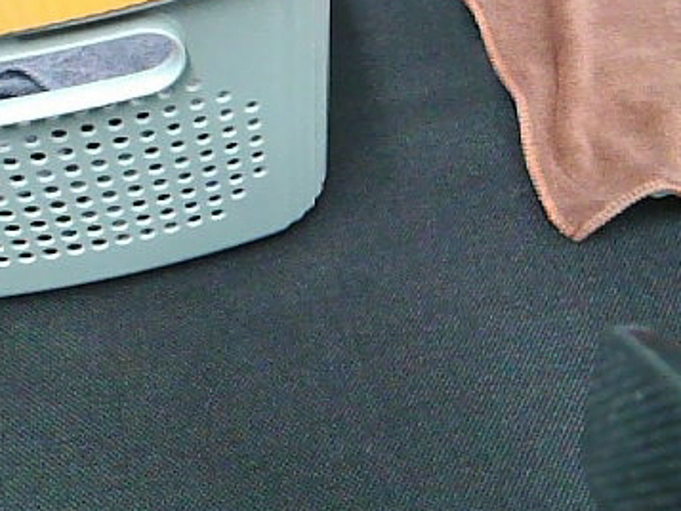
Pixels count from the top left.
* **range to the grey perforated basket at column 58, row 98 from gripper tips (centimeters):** 23.0
